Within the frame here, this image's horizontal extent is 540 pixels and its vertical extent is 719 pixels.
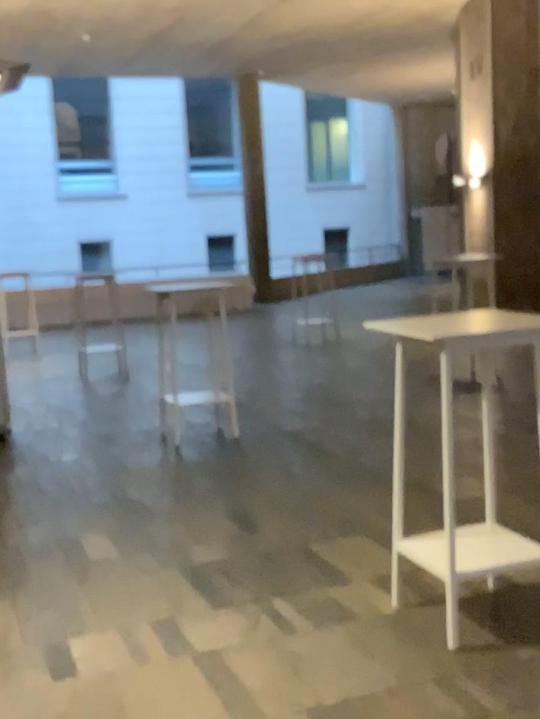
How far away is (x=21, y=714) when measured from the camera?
3446mm

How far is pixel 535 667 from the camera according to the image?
354cm

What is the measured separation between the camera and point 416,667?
3.62m

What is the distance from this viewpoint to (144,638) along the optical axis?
4.00m

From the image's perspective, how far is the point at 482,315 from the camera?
3.97 m

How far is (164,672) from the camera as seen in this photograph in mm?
3696
